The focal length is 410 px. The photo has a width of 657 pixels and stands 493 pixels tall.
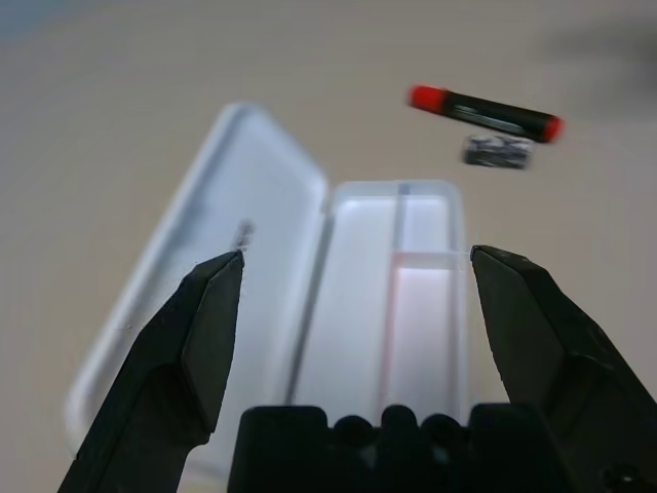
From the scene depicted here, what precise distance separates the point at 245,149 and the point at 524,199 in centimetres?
18.0

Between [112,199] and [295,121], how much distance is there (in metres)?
0.171

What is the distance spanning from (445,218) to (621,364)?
0.199 metres

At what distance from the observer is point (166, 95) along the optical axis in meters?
0.441

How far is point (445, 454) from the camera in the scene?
6.0 centimetres

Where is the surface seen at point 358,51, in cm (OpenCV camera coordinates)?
(3.2, -20.4, 42.3)

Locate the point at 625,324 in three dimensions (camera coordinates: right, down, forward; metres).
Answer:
(0.150, 0.038, 0.203)

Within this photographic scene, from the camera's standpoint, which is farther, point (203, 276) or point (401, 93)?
point (401, 93)

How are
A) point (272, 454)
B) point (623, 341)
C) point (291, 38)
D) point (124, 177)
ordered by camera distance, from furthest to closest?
point (291, 38), point (124, 177), point (623, 341), point (272, 454)

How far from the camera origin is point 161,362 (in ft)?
0.249

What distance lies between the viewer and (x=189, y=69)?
470mm

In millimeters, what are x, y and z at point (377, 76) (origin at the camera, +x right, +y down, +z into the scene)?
(47, -163, 387)

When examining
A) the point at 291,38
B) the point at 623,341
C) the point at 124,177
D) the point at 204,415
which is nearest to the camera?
the point at 204,415

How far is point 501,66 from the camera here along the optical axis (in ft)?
1.183

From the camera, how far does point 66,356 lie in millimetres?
253

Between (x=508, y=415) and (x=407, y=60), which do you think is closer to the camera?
(x=508, y=415)

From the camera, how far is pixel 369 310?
0.233 metres

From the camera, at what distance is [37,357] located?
0.256m

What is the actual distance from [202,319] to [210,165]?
5.35 inches

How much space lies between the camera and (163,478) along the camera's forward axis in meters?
0.076

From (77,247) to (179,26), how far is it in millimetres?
393

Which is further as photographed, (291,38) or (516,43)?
(291,38)

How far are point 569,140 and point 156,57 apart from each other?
476mm
